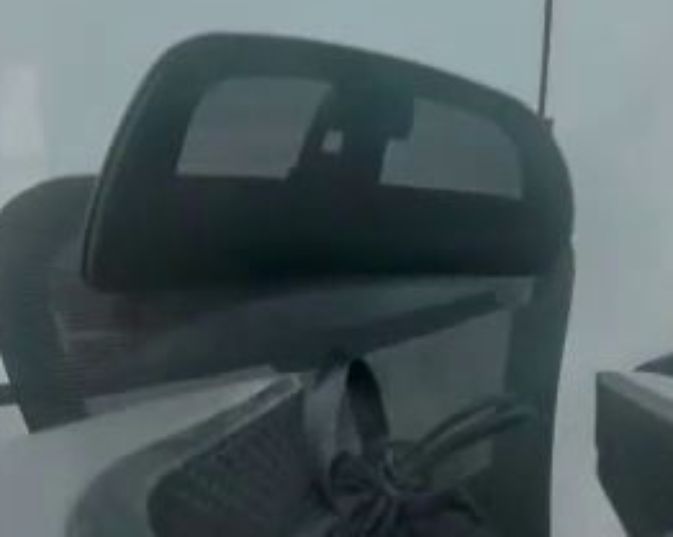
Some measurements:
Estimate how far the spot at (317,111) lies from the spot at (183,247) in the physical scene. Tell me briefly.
Looks like 12.6 cm.

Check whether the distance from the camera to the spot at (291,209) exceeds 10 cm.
yes

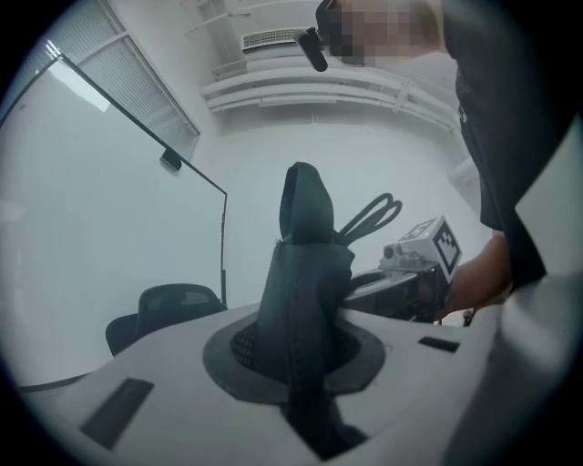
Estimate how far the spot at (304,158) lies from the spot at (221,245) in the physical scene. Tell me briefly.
Looks like 101.3 cm.

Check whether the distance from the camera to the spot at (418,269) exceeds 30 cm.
no

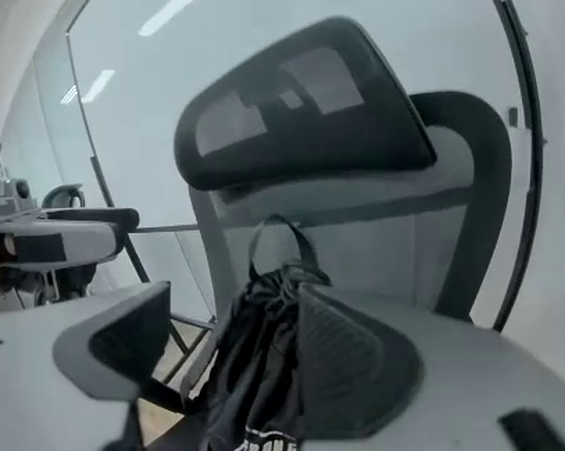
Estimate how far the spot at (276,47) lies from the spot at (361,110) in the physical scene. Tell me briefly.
Looks like 13.1 cm.

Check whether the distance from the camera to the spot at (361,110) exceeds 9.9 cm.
yes

